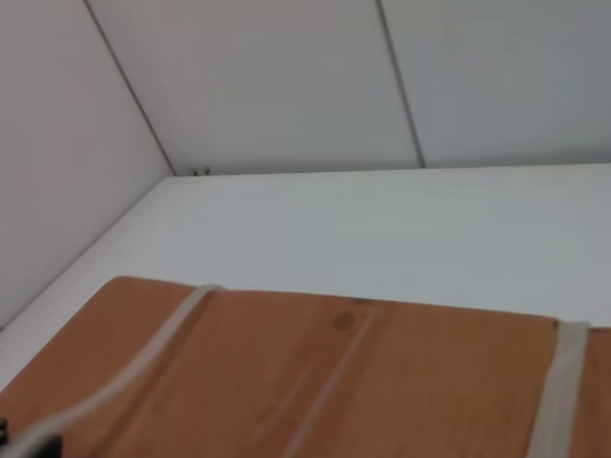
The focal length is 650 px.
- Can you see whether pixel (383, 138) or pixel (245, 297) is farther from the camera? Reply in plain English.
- That would be pixel (383, 138).
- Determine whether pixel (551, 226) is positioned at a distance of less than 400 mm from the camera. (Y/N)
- N
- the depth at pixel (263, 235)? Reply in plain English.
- It's about 746 mm away.
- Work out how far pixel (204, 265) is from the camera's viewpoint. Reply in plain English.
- Estimated at 739 mm.
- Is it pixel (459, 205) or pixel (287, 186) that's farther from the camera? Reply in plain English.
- That would be pixel (287, 186).
